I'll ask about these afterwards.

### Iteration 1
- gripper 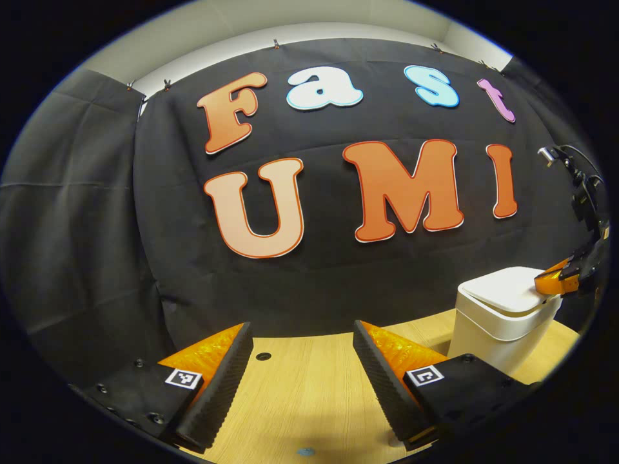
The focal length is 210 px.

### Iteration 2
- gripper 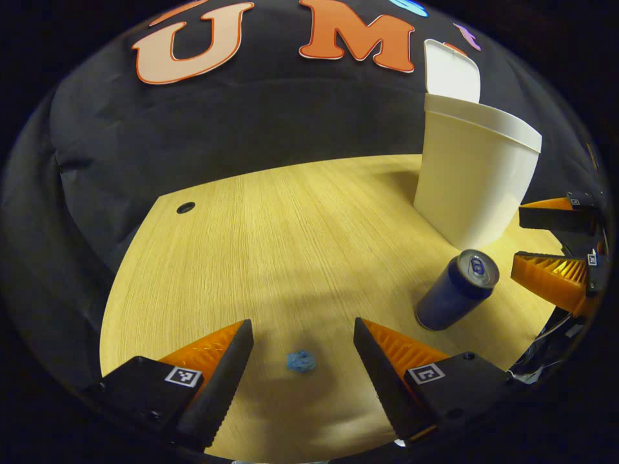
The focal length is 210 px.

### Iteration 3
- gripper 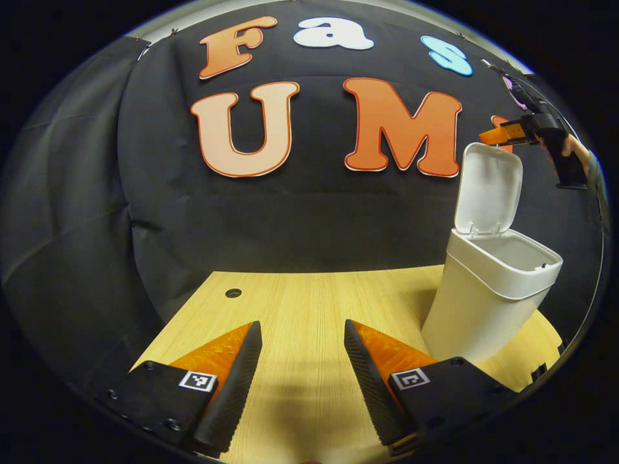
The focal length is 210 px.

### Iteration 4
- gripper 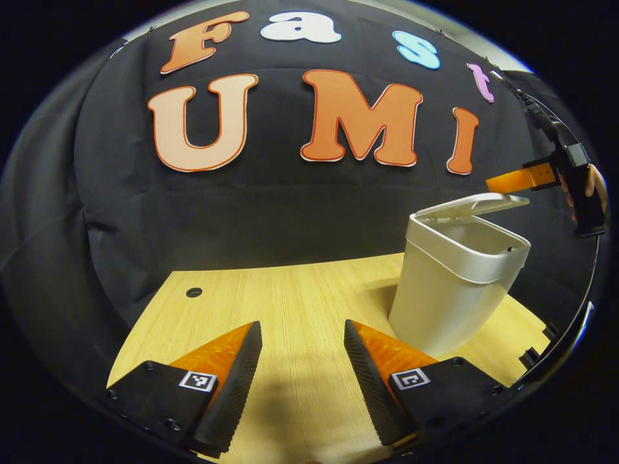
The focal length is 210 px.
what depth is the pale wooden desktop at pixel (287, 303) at ~521 mm
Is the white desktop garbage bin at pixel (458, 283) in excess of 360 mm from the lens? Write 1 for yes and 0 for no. 0
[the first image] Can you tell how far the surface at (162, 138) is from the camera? ~559 mm
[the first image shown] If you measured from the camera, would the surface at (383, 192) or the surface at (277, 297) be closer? the surface at (383, 192)
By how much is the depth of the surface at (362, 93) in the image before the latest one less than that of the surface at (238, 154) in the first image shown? 152 mm
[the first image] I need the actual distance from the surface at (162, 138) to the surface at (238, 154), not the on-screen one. ~373 mm
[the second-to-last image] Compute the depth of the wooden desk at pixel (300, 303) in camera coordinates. ~554 mm
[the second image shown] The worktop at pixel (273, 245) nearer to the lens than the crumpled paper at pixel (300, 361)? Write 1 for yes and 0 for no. 0
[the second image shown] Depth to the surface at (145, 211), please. ~456 mm
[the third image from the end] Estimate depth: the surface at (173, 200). ~441 mm
